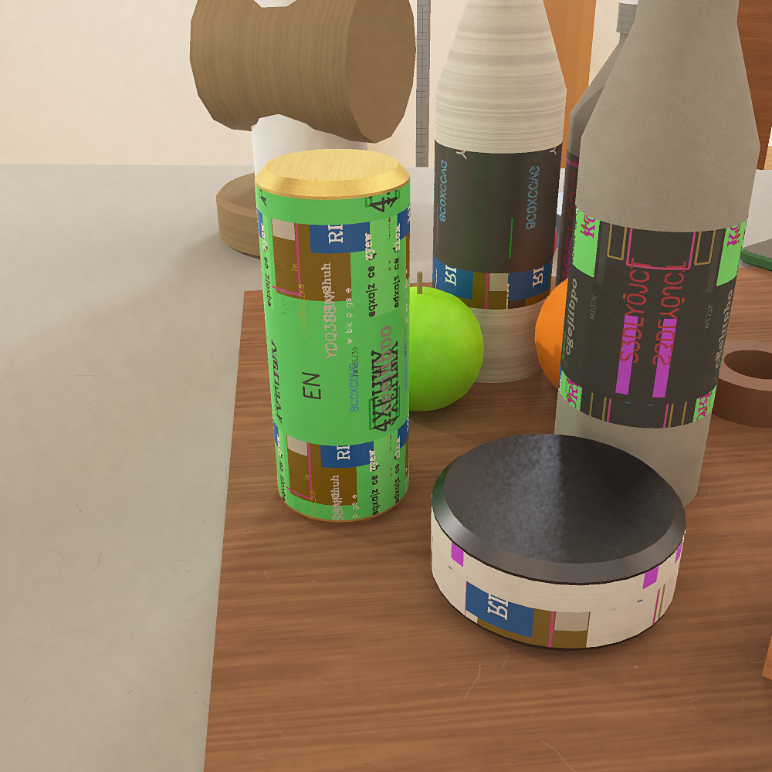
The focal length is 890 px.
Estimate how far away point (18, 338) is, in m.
0.505
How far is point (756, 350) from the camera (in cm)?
43.8
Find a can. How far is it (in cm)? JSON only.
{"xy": [556, 541], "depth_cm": 27.8}
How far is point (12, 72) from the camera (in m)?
3.097
